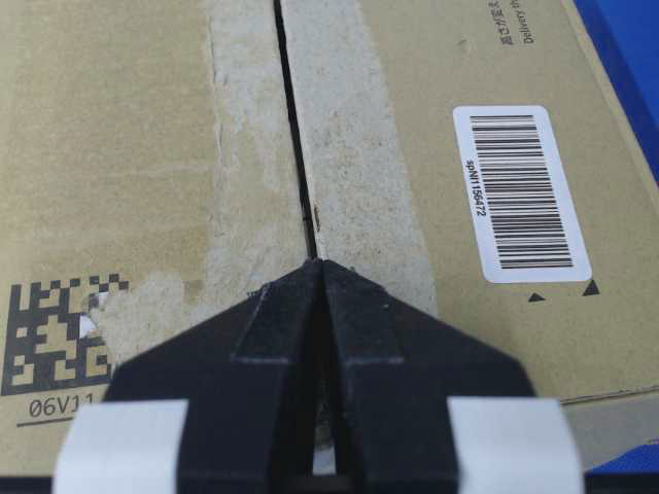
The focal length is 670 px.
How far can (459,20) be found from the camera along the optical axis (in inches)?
8.33

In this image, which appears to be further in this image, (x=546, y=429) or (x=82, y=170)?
(x=82, y=170)

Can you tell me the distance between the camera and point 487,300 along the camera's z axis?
0.539ft

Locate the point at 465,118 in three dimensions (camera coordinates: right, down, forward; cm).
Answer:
(4.0, -3.9, 19.2)

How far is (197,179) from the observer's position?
18.0 centimetres

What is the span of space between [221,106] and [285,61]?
0.089 ft

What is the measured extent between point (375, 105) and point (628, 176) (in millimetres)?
73

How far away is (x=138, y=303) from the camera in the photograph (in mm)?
162

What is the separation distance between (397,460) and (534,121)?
0.458 ft

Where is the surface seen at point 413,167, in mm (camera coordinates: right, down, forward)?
(24, -24, 183)

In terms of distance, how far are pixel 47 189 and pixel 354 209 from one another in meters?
0.082

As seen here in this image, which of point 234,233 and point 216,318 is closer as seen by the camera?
point 216,318

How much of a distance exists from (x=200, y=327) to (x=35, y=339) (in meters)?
0.064

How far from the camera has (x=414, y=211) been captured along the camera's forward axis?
0.176 metres

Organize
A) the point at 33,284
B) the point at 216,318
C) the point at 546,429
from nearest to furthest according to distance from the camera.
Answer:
the point at 546,429 < the point at 216,318 < the point at 33,284

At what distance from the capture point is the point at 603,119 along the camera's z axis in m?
0.194

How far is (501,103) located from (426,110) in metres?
0.023

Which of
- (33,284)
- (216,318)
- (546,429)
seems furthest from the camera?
(33,284)

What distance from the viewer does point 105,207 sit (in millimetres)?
176

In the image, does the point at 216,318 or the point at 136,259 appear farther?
the point at 136,259

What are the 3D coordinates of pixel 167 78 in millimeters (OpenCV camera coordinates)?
(-47, -53, 198)

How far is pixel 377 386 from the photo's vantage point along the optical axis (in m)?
0.091

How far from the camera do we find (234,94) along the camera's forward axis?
0.195m
